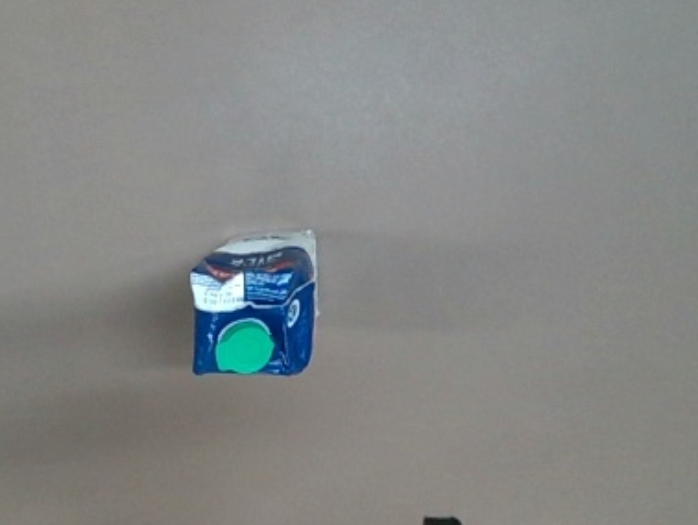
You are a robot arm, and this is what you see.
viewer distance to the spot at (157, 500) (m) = 0.64
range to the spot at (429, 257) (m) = 0.63
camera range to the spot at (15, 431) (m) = 0.61
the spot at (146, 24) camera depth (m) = 0.58
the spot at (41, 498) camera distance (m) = 0.62
